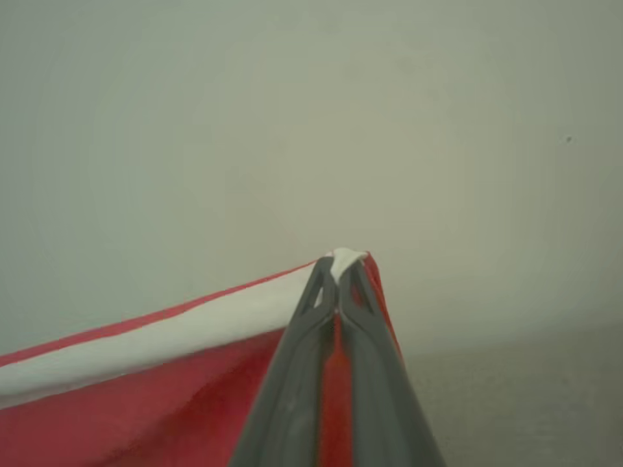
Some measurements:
### What's the depth of pixel (174, 71) in this frame? No need to be exact. Say it as you would aloud.
Fifty centimetres.

### Determine whether pixel (170, 200) or pixel (184, 76) is closer to the camera.
Pixel (184, 76).

### In three-dimensional space, how far apart are pixel (174, 71) and pixel (455, 350)? No need to be exact. Say it as you would aloud.
Sixty-two centimetres.

### What is the depth value of pixel (486, 154)? No need to be exact. Say it as you would aloud.
Forty-three centimetres.

### Depth to pixel (354, 17), please. No need to be exact. Say it as you would aloud.
Forty-two centimetres.

